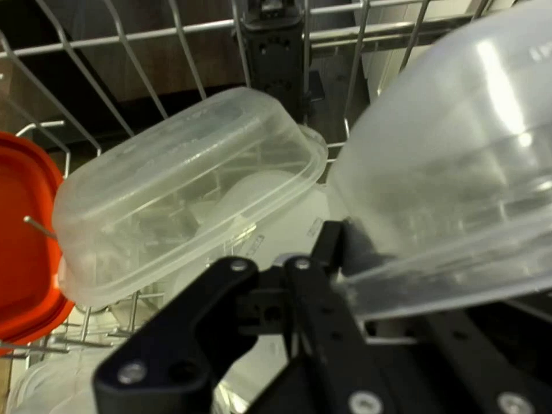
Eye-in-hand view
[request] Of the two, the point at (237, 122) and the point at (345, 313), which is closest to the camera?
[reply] The point at (345, 313).
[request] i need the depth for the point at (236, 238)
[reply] ~274 mm.
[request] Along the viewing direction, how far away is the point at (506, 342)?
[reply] ~111 mm.
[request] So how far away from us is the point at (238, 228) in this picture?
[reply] ~273 mm.
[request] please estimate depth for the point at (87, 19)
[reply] ~1135 mm.
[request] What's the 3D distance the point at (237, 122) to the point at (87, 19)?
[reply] ~1083 mm.
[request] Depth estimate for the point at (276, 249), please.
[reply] ~273 mm.
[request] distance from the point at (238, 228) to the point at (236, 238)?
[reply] ~7 mm.
